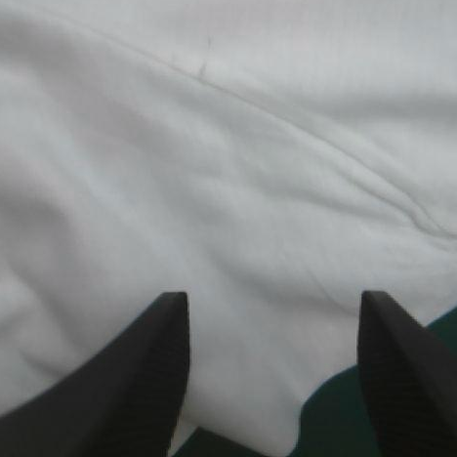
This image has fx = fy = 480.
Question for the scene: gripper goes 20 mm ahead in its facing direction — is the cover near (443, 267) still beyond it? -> Yes
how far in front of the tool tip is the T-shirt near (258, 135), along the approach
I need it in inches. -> 1.8 in
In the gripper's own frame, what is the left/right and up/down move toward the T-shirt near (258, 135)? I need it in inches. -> Left by 0.2 in, up by 1.5 in
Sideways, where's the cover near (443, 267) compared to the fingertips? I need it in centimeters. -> Right by 5.5 cm
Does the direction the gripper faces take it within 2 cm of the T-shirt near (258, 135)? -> No
